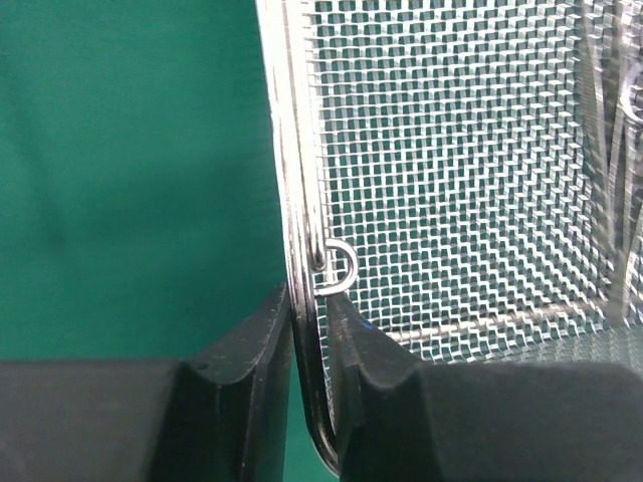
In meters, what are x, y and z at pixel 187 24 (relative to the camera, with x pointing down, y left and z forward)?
(-0.088, 0.051, 0.156)

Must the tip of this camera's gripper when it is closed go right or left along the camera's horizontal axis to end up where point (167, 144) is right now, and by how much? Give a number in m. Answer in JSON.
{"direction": "left", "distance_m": 0.059}

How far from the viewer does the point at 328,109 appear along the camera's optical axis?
5.97 inches

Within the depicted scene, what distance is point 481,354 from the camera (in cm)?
17.5

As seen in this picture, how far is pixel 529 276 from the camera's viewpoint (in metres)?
0.169

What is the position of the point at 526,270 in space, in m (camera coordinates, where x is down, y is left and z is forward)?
(0.011, -0.092, 0.169)

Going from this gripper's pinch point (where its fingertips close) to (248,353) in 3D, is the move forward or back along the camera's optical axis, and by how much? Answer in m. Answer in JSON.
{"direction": "back", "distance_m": 0.069}

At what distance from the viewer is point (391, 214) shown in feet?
0.529

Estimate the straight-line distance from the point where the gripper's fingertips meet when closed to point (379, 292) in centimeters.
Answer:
3.5

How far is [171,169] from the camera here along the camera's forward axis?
0.163 metres

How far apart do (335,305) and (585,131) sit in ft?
0.427

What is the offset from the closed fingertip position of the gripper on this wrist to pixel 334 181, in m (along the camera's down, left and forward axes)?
(-0.043, -0.010, 0.008)

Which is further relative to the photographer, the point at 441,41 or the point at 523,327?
the point at 523,327

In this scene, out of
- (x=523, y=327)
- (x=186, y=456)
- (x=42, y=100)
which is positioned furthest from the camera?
(x=523, y=327)

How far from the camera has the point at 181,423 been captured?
0.036 metres

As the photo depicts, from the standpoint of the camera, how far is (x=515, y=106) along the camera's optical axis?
0.156m

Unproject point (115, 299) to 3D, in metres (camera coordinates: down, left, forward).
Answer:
(0.023, 0.084, 0.165)

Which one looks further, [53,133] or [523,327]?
[523,327]

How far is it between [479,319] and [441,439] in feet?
0.517

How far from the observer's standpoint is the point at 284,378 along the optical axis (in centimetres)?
10.3

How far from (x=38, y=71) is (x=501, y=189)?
0.617ft

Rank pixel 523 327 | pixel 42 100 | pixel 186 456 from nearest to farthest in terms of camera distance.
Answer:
pixel 186 456 → pixel 42 100 → pixel 523 327

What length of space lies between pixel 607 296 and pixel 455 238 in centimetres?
7.6

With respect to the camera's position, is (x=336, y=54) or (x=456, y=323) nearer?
(x=336, y=54)

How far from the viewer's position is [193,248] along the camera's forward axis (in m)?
0.169

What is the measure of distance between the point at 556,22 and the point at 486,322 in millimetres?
126

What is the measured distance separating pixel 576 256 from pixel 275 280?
13.2 cm
